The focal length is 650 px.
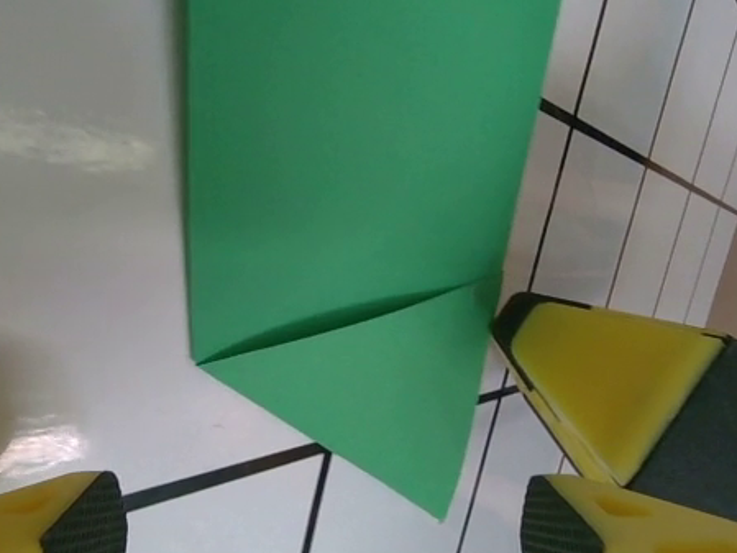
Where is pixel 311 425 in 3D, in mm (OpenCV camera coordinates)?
(-14, 35, 153)

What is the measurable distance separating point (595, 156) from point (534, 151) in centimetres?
5.6

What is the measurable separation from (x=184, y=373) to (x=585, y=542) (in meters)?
0.074

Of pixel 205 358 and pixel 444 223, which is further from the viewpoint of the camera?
pixel 444 223

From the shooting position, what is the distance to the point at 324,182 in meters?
0.132

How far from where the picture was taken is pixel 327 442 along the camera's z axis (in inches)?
6.33

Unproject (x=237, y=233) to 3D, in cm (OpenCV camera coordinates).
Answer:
(-2.4, -0.8, 11.8)

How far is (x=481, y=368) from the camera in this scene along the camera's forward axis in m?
0.209

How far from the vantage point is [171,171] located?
0.345 ft

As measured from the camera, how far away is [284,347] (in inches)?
5.39

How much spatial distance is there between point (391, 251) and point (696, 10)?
0.797 ft

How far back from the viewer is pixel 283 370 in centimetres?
13.9

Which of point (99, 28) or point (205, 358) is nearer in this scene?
point (99, 28)

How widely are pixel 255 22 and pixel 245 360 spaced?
2.52 inches

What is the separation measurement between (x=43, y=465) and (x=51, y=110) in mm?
56

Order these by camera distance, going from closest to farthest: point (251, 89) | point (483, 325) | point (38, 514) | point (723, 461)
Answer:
point (38, 514) → point (251, 89) → point (723, 461) → point (483, 325)

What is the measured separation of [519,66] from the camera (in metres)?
0.176

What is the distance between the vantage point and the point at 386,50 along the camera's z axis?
13.4 cm

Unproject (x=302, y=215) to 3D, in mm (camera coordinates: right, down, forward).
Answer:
(-13, -12, 130)

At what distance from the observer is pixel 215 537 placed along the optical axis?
139 millimetres

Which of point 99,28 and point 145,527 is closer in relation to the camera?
point 99,28

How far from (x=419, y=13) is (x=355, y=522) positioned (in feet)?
0.441

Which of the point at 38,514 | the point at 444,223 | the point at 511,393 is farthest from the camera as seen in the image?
the point at 511,393
